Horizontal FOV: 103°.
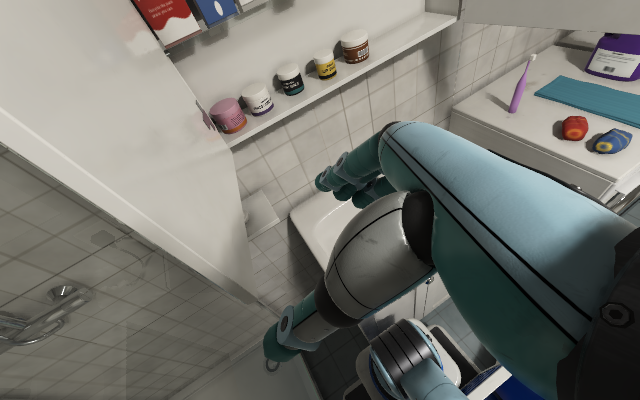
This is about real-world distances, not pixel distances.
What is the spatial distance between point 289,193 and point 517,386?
3.085ft

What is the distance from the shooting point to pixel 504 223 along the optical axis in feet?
0.199

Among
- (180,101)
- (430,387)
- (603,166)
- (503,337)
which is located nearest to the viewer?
(503,337)

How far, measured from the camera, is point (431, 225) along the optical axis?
8.1cm

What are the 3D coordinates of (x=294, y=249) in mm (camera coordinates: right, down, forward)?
(-115, 222, 1146)

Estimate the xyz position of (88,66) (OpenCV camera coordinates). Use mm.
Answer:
(-181, -104, 200)

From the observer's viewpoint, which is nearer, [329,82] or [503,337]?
[503,337]

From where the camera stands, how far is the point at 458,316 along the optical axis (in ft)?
4.375

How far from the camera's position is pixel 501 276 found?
2.23 inches

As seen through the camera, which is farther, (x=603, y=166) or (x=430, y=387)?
(x=603, y=166)

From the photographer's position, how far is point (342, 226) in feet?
3.218

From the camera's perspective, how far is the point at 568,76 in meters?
1.008

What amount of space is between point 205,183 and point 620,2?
2.474ft

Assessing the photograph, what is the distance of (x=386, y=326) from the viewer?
1.050 metres

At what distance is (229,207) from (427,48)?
84.5cm

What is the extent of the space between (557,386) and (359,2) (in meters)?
0.789

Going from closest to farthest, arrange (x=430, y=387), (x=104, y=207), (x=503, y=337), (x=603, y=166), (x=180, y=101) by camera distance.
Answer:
(x=503, y=337) → (x=104, y=207) → (x=180, y=101) → (x=430, y=387) → (x=603, y=166)

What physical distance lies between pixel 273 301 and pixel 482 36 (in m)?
1.454

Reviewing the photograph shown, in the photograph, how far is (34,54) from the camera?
6.05 inches

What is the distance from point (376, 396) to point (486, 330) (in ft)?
2.809

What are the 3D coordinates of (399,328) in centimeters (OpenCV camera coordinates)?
(18.3, 29.6, 58.7)

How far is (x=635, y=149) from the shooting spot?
0.748 metres

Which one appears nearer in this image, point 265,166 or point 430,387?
point 430,387
